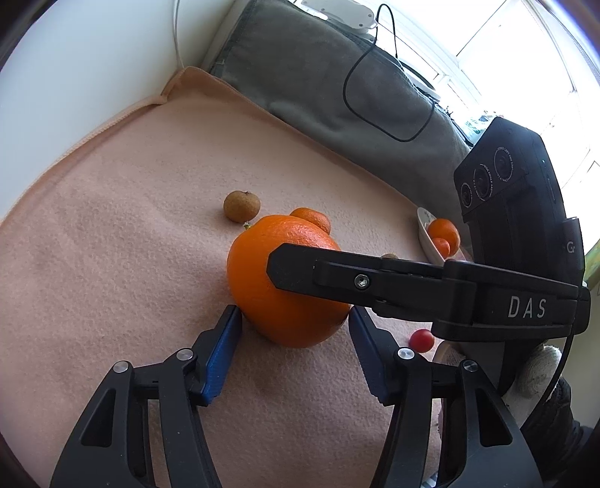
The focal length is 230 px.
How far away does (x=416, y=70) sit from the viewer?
54.4 centimetres

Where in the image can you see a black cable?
(350, 109)

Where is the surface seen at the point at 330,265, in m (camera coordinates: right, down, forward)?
(0.012, 0.006, 0.079)

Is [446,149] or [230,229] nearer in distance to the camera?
[230,229]

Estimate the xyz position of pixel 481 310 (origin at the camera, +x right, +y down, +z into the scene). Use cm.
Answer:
(5.0, 1.6, 4.6)

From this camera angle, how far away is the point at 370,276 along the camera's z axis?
0.238 feet

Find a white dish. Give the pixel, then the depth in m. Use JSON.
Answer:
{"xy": [427, 240], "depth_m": 0.321}

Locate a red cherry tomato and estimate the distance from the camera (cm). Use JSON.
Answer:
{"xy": [421, 339], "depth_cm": 18.0}

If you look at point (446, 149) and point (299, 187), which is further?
point (446, 149)

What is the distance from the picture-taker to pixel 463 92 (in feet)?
2.458

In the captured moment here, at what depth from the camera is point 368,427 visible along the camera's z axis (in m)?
0.118

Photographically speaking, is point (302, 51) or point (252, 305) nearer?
point (252, 305)

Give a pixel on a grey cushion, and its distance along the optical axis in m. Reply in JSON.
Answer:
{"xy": [318, 86], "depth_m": 0.281}

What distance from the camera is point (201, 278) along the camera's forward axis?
0.426 feet

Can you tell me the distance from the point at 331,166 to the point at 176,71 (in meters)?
0.270

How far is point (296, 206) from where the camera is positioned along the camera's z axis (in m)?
0.228

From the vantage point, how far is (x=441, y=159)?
0.331m

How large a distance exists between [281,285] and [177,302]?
0.065 m

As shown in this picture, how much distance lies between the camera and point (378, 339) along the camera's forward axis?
84 millimetres

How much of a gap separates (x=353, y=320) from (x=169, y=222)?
0.426 ft

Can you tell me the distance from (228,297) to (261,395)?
60 millimetres
